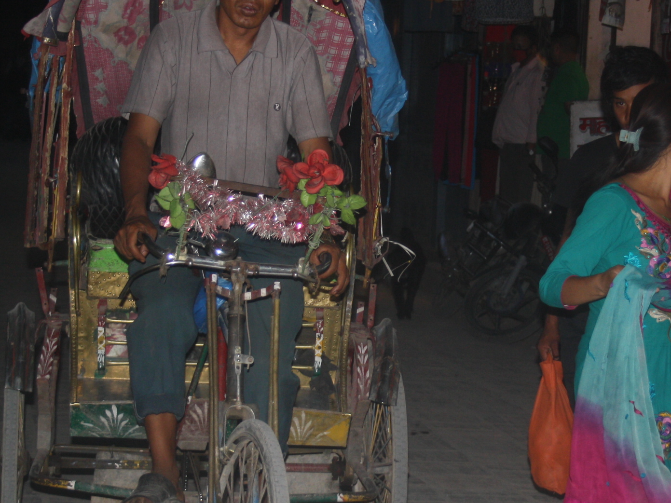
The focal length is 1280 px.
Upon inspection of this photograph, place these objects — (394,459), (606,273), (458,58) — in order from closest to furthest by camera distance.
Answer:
(606,273) < (394,459) < (458,58)

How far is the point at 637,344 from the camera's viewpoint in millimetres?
3742

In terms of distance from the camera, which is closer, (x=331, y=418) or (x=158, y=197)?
(x=158, y=197)

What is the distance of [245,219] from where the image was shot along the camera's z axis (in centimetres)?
390

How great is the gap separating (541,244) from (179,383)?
710 centimetres

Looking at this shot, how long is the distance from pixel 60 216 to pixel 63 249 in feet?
13.8

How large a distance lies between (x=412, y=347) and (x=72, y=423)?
618 centimetres

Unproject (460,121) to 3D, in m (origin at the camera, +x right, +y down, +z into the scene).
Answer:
(1.51, -1.57, 15.49)

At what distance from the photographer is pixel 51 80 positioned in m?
5.24

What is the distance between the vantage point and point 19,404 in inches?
189

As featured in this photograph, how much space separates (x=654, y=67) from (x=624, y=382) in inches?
68.2

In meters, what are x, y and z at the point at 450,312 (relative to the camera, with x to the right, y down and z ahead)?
(1.15, 0.61, 12.72)

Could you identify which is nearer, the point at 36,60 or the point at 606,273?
the point at 606,273

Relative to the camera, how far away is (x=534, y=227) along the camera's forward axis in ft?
36.8

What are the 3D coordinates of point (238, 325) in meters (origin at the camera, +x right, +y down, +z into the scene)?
(-0.29, 0.22, 3.79)

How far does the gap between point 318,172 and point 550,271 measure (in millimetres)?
786

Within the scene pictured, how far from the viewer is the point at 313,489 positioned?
4718 millimetres

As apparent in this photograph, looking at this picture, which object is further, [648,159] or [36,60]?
[36,60]

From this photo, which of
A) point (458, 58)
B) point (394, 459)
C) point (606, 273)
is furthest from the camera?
point (458, 58)

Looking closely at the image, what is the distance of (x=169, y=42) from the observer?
459 centimetres

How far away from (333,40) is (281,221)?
2.16m

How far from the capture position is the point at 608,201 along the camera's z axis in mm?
3921

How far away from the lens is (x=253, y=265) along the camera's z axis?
3.79m
